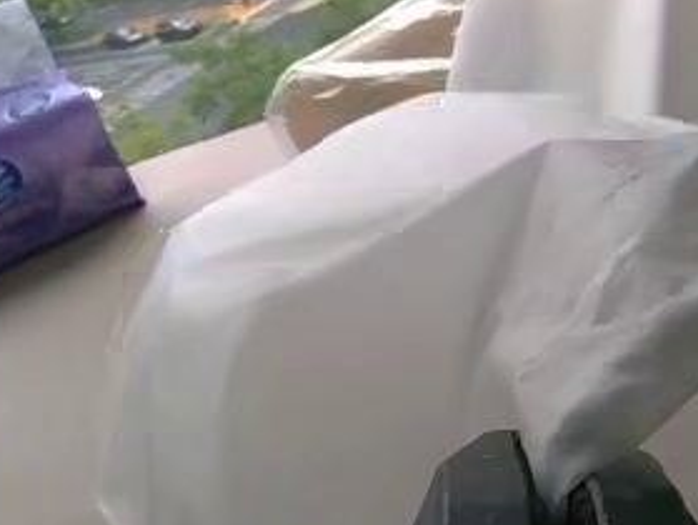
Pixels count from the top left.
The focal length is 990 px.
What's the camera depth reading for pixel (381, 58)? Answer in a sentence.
Judging by eye, pixel (381, 58) is 404 mm from the camera.

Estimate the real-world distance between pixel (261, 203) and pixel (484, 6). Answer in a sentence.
Pixel (484, 6) lies at a distance from pixel (261, 203) of about 203 mm.

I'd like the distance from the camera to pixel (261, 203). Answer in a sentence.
The range from the camera to pixel (261, 203) is 206 mm.

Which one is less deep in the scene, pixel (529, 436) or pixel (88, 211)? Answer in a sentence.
In the comparison between pixel (529, 436) and pixel (88, 211), the closer to the camera is pixel (529, 436).

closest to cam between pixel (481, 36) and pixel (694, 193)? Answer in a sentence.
Out of pixel (481, 36) and pixel (694, 193), closest to the camera is pixel (694, 193).

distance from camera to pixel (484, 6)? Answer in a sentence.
From where the picture was taken, pixel (484, 6) is about 377 mm away.

